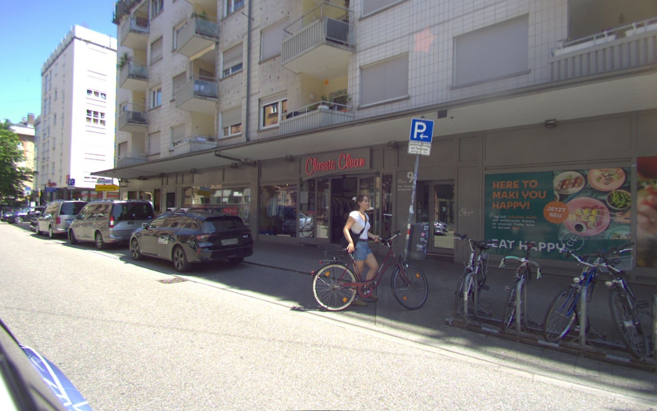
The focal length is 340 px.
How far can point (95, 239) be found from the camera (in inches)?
494

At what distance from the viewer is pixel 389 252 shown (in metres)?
5.06

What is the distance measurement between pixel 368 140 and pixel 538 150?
4.39m

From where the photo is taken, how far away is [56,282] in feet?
22.5

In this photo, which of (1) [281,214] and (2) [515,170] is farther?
(1) [281,214]

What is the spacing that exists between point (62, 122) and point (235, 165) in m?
32.9

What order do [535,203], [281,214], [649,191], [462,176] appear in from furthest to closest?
1. [281,214]
2. [462,176]
3. [535,203]
4. [649,191]

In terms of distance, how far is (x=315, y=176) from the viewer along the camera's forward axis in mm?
12282

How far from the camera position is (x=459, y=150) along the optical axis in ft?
29.7

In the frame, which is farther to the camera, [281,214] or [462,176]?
[281,214]

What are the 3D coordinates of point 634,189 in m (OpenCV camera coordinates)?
(6.18, -0.28, 6.79)

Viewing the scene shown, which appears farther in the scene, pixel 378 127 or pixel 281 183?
pixel 281 183

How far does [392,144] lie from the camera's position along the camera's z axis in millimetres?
10334

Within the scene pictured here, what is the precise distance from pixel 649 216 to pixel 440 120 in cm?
448

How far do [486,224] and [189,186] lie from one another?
1508 centimetres

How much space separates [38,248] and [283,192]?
9602 mm

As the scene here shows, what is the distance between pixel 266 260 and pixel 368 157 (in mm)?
4398

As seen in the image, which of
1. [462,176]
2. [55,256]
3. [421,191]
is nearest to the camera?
[462,176]

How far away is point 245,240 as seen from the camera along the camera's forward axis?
8399 mm

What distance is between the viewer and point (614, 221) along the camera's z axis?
6923 mm

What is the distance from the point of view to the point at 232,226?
27.5 ft

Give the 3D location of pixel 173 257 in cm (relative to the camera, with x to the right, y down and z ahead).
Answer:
(-371, 127, 843)

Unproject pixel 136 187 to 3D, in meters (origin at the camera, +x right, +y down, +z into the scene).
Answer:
(-12.83, -1.12, 23.42)
